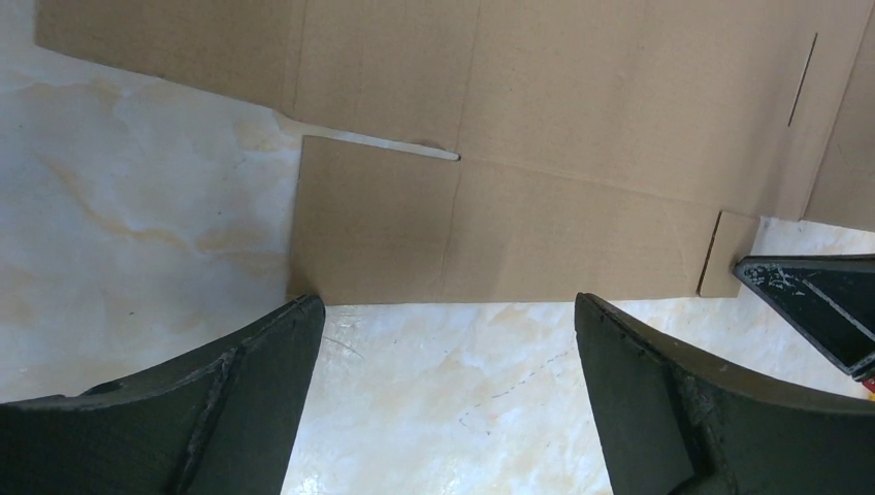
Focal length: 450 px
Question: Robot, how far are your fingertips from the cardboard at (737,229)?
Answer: 9.6 in

